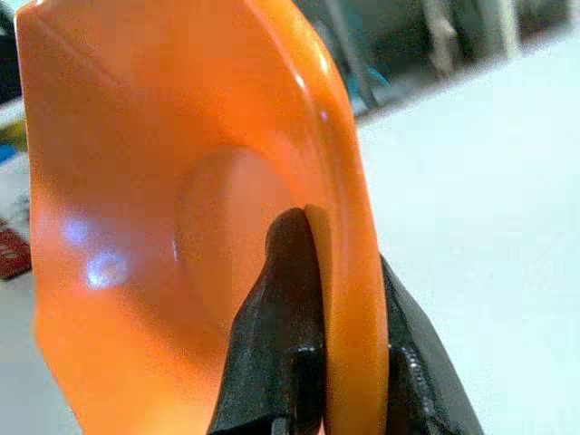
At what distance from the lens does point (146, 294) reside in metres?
0.170

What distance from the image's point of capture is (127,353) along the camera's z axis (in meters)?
0.166

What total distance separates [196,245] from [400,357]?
4.48 inches

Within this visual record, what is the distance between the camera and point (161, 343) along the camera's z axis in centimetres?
16.5

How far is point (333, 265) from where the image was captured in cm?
6.1

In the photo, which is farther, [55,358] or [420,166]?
[420,166]

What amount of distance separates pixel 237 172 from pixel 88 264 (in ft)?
0.316

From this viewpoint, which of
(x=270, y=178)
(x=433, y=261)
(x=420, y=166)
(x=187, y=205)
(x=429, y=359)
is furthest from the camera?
(x=420, y=166)

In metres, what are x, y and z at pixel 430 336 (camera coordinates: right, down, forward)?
(0.024, 0.021, 0.064)

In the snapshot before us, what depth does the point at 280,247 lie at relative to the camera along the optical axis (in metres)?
0.076

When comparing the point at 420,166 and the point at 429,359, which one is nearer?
the point at 429,359

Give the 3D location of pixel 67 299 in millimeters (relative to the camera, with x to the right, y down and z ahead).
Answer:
(-105, 40, 173)

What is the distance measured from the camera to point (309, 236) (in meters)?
0.079

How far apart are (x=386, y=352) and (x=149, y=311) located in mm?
137

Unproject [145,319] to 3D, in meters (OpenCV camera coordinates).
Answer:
(-0.067, 0.048, 0.169)

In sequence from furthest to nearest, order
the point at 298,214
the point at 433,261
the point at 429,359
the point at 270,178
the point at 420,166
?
1. the point at 420,166
2. the point at 433,261
3. the point at 270,178
4. the point at 298,214
5. the point at 429,359

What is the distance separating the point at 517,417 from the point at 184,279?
190 millimetres

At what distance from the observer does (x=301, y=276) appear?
0.069m

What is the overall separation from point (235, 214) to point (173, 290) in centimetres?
5.8

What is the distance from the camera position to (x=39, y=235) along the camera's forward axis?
0.549 ft

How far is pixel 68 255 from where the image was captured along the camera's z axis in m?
0.171

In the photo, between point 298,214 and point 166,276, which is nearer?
point 298,214

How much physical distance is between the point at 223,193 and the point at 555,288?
0.778 ft
